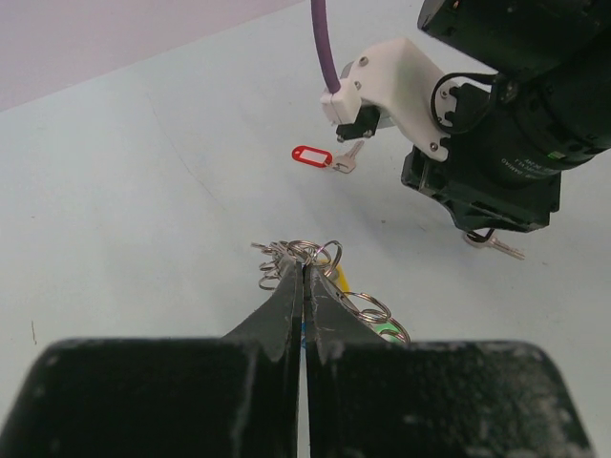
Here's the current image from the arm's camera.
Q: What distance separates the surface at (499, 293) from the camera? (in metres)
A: 0.313 metres.
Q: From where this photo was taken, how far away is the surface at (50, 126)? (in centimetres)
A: 50.3 centimetres.
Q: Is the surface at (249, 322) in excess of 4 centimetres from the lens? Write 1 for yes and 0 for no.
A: 1
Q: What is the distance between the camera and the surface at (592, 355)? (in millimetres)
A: 279 millimetres.
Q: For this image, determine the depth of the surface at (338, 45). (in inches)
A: 21.6 inches.
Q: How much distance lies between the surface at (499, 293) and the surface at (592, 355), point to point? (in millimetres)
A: 75 millimetres.
